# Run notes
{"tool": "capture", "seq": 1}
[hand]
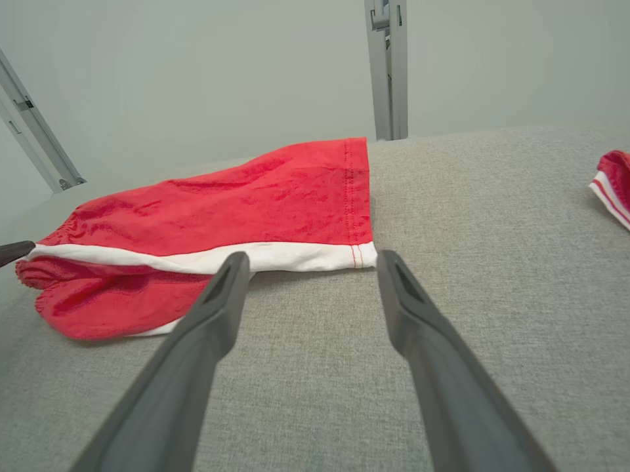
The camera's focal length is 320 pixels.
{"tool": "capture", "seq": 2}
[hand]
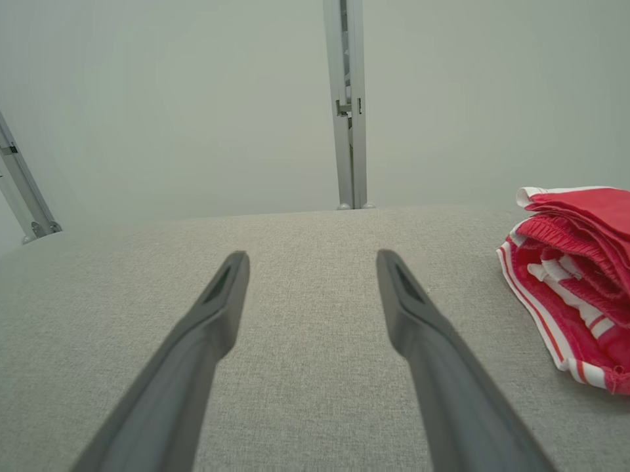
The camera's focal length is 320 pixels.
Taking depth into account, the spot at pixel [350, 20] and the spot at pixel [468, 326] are 67.1 cm apart.
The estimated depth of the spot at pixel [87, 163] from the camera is 92.5 cm.
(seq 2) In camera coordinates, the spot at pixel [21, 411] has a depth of 24.6 cm.
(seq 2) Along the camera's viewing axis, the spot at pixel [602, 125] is 68.9 cm out.
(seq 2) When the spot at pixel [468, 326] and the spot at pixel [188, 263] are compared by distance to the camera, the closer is the spot at pixel [468, 326].
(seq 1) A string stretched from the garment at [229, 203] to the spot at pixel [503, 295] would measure 20.3 cm.
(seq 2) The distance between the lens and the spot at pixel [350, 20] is 67.9 cm.
